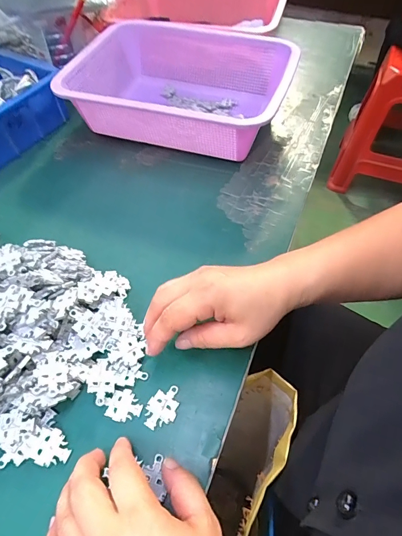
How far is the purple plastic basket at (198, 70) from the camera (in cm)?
49.7
